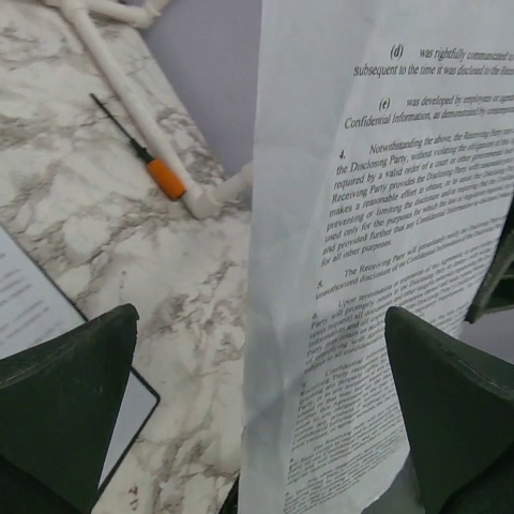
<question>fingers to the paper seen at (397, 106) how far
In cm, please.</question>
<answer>8.2cm</answer>
